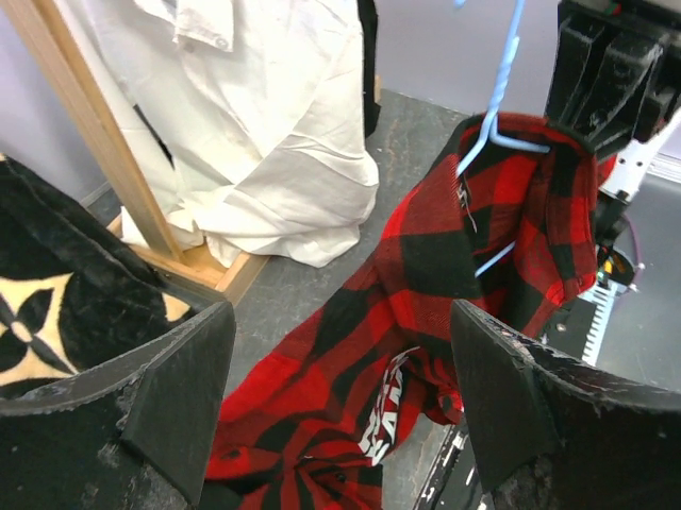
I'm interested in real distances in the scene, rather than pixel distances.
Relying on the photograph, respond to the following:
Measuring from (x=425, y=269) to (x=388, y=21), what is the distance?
0.817 m

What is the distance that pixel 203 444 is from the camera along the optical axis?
114mm

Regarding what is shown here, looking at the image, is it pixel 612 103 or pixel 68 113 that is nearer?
pixel 612 103

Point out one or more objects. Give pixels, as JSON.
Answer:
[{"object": "wire", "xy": [498, 101]}]

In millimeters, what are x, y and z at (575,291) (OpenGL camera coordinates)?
(164, -27, -296)

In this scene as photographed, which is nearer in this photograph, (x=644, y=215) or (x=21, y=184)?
(x=21, y=184)

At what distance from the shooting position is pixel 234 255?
23.86 inches

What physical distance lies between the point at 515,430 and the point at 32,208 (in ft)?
1.931

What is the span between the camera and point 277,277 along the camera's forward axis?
2.072ft

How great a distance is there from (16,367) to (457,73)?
86.0cm

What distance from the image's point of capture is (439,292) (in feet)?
0.631

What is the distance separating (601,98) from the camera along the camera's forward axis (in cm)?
23.2

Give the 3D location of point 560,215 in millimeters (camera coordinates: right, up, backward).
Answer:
(136, 25, -264)

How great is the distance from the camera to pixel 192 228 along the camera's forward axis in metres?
0.596

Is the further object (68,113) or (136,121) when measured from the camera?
(136,121)

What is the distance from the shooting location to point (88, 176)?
2.370 feet

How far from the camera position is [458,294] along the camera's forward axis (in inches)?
7.43

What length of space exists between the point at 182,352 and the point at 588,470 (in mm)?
86
